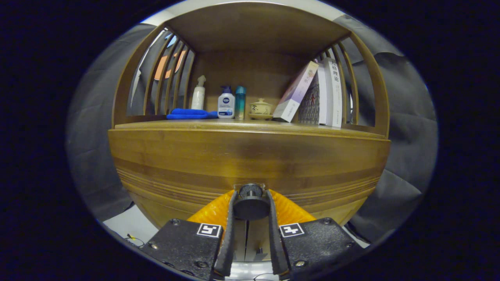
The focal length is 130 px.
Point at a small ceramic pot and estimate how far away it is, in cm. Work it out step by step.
Location: (259, 107)
Endpoints: (250, 106), (271, 106)
Apparent span = 271 - 250 = 21 px
True span: about 6.8 cm
Distance = focal length * true span / apparent span = 130 * 6.8 / 21 = 42.1 cm
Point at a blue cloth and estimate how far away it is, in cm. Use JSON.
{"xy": [181, 113], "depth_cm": 31.0}
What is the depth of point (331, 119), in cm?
30.2
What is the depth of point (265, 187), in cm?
14.3
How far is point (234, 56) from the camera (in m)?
0.41
